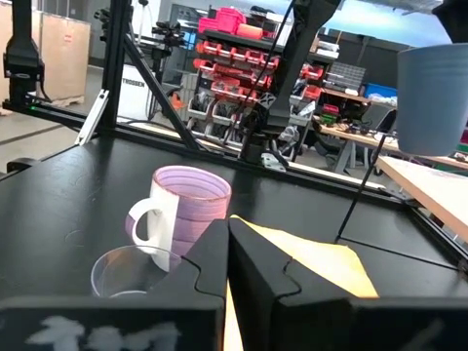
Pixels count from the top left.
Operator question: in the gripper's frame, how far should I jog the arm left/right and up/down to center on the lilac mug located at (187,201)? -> Left: 17 mm, down: 73 mm.
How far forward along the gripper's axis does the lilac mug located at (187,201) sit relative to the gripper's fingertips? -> Approximately 182 mm.
